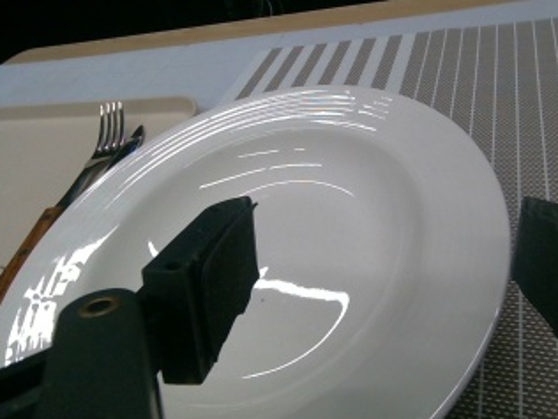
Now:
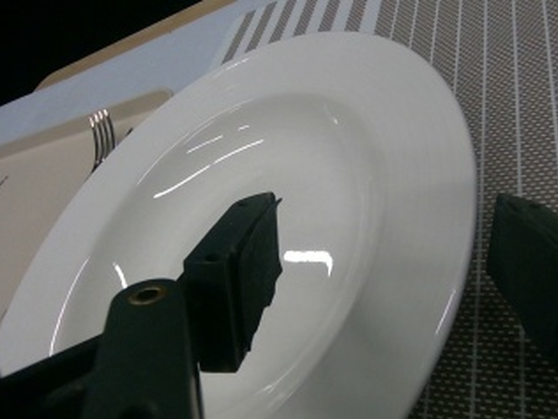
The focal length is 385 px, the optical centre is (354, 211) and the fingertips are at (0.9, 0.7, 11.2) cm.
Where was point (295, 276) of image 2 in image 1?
[300, 312]
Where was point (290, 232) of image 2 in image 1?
[305, 264]
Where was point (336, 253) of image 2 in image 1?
[355, 294]
